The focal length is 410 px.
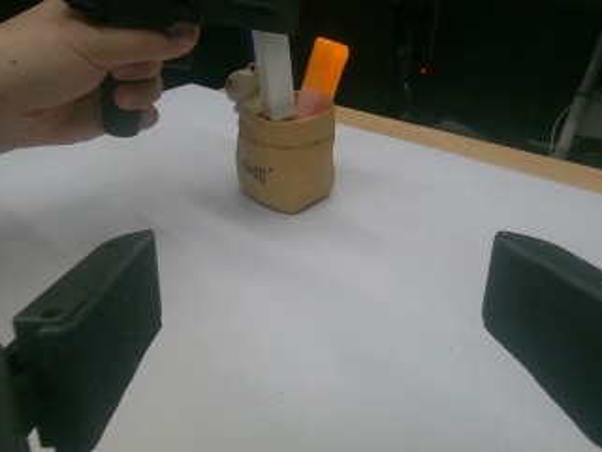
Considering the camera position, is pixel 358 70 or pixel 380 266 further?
pixel 358 70

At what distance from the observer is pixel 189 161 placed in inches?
16.34

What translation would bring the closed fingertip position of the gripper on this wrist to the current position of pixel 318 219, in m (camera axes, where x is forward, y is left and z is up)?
(0.212, -0.012, 0.012)

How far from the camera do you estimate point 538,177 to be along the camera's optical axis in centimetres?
37.7

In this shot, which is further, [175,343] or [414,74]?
[414,74]

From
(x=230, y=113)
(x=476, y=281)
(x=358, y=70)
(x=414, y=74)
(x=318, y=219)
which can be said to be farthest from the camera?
(x=414, y=74)

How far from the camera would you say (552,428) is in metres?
0.186

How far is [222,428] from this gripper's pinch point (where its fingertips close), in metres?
0.117

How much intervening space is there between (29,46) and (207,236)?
6.33 inches

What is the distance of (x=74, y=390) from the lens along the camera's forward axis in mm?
61

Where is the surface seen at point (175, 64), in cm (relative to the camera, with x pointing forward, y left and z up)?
(24.9, 7.8, 10.0)

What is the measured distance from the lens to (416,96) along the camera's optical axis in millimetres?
1977

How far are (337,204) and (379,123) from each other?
0.240 m

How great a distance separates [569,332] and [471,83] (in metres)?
1.966

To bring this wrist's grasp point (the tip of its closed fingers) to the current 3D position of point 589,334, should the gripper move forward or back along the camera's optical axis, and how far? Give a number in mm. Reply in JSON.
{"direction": "back", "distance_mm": 38}

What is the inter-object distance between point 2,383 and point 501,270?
9.6cm

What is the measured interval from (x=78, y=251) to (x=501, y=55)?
1.791 m

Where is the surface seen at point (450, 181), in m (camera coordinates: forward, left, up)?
(0.373, -0.133, 0.040)

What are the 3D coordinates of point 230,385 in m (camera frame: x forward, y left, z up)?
(0.202, 0.035, -0.079)

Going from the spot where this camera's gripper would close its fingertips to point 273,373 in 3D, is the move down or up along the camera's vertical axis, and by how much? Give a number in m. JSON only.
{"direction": "down", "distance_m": 0.069}

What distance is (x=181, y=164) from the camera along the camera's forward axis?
16.02 inches

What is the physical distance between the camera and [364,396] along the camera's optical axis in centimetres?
19.8

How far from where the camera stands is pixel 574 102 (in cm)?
145.7

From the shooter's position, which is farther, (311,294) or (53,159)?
(53,159)

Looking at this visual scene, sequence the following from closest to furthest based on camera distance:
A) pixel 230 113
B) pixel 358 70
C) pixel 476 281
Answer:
pixel 476 281
pixel 230 113
pixel 358 70

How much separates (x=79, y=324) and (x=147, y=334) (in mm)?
28

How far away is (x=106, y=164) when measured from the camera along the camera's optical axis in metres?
0.407
